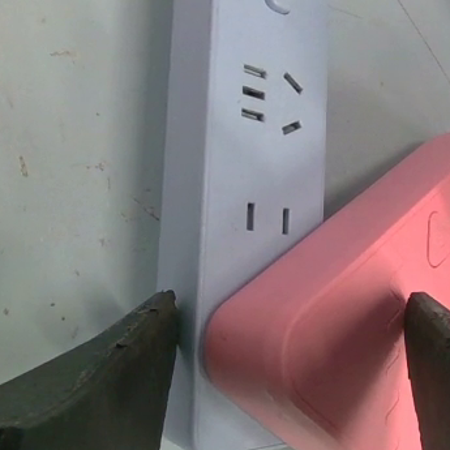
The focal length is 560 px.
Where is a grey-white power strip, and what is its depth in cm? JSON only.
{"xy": [251, 21], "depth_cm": 16.3}
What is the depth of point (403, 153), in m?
0.218
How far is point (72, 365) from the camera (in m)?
0.097
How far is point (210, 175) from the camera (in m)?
0.152
